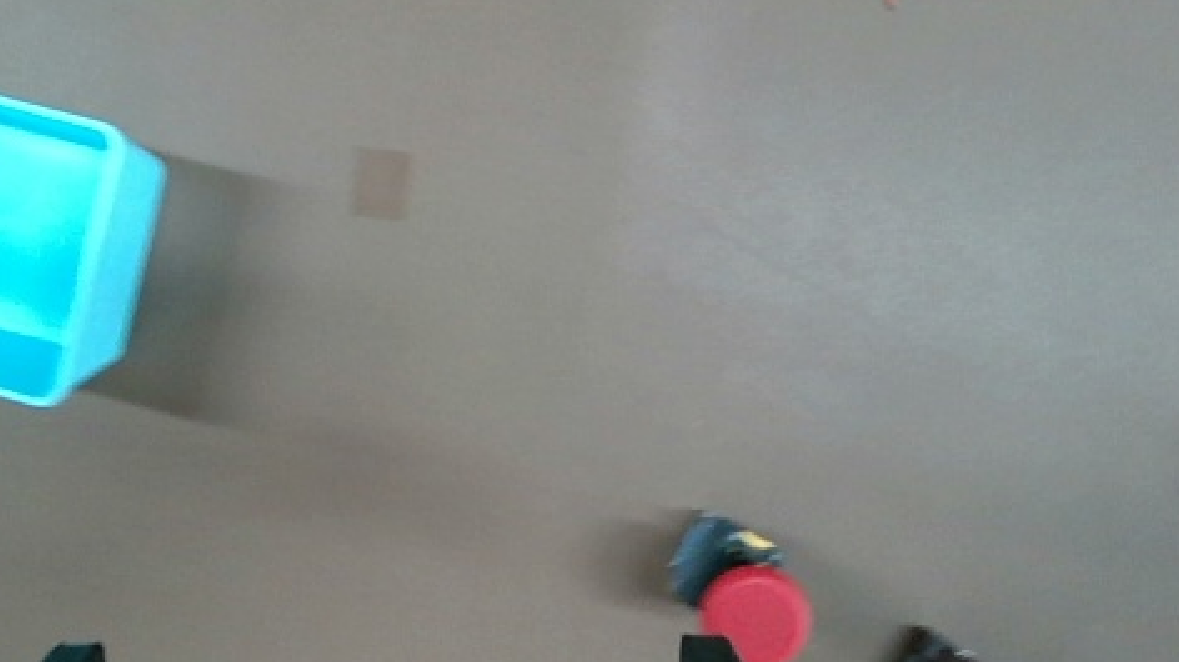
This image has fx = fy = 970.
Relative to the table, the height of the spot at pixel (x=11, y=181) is 0.0 centimeters.
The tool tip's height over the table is 25.9 centimeters.
